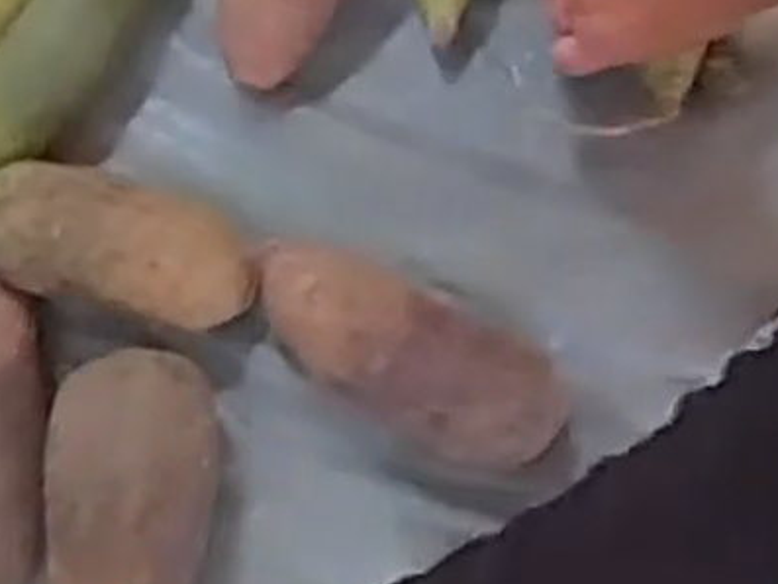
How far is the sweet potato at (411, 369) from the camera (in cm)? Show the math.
Endpoints: (254, 255), (568, 417)
True size ≈ 16.9 cm
Size in the image = √((568 − 254)² + (417 − 255)²) = 353 px
Focal length ≈ 1460 px
Distance = focal length × true size / size in the image = 1460 × 16.9 / 353 = 69.9 cm
